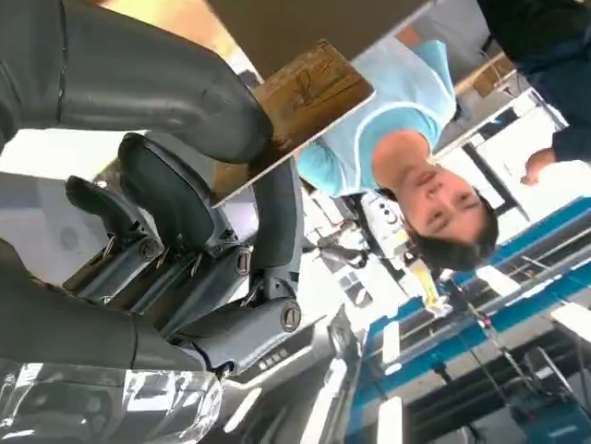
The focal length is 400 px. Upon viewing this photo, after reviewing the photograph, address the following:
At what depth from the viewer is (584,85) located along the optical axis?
1.870 meters

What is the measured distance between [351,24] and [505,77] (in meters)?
2.496

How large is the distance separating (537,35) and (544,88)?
242 mm

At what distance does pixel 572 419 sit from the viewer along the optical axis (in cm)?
175.2

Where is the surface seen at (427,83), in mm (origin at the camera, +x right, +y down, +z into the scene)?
(280, -296, 882)

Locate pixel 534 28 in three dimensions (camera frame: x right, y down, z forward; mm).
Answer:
(1091, -891, 1923)

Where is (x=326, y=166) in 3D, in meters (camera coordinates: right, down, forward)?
(0.067, -0.126, 0.912)

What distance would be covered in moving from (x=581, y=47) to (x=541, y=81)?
0.186m

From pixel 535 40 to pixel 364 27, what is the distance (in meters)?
2.040

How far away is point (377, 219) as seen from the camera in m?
2.163

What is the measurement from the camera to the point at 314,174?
3.013 feet

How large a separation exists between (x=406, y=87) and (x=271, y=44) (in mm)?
608

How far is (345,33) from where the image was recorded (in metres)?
0.318

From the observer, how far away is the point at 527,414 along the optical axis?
1.845 metres

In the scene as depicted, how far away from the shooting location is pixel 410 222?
0.853 metres

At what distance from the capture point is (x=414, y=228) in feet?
2.778

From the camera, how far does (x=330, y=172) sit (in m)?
0.919
